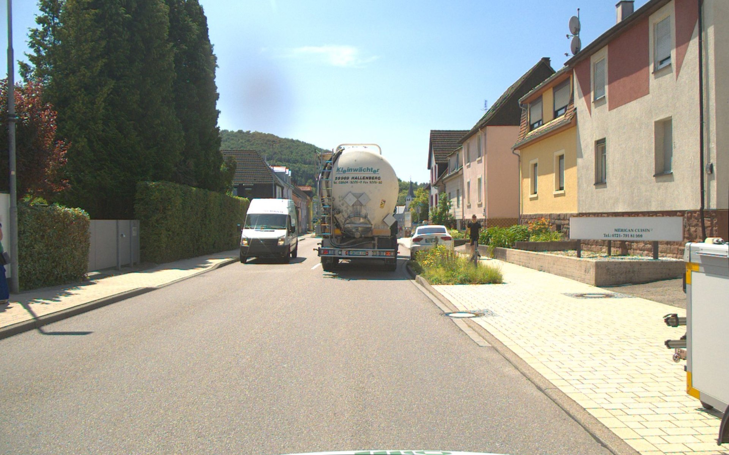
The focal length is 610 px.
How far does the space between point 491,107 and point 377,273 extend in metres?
31.5

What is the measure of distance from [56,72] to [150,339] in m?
16.4

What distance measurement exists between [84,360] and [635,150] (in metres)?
16.5

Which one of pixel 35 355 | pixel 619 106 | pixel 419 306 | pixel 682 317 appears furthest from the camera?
pixel 619 106

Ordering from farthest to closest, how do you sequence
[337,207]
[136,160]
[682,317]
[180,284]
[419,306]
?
1. [136,160]
2. [337,207]
3. [180,284]
4. [419,306]
5. [682,317]

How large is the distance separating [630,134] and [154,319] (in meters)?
15.0

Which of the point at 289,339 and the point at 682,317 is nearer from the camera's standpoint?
the point at 682,317

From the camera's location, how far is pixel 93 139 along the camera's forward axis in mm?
21373

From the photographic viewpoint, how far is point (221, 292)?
45.7ft

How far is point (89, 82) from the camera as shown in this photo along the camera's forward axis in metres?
21.6

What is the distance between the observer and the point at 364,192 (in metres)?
18.0

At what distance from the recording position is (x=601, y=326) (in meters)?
8.78

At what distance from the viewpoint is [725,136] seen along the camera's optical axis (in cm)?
1428

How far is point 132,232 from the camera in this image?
20.3 m

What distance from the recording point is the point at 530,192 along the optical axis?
97.1 ft

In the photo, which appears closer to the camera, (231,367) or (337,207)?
(231,367)

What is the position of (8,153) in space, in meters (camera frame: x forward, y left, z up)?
(12.41, 7.32, 1.36)

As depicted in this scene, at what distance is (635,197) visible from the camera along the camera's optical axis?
1852 cm

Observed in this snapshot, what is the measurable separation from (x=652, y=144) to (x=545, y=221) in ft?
21.0

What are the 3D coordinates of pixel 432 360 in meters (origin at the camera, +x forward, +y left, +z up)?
(6.92, -0.70, -1.47)

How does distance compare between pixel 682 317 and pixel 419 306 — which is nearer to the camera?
pixel 682 317

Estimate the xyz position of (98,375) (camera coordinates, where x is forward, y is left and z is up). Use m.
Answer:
(6.23, 2.76, -1.47)

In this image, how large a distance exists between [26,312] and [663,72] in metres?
16.1
